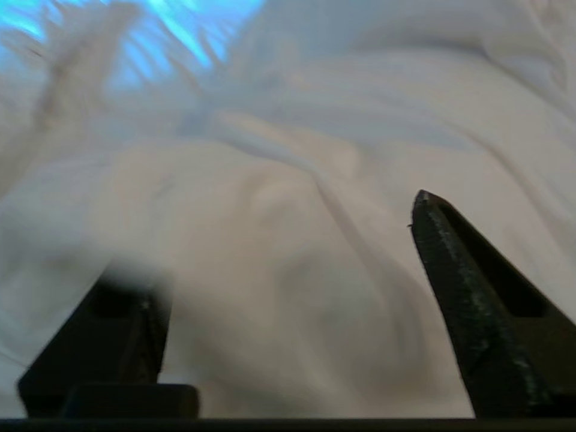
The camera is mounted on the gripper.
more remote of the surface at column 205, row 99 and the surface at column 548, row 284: surface at column 205, row 99
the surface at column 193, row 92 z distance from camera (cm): 52.5
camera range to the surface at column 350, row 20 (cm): 51.3
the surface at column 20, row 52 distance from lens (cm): 52.8
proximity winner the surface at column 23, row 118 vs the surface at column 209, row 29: surface at column 23, row 118
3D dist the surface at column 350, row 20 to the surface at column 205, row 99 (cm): 21.7
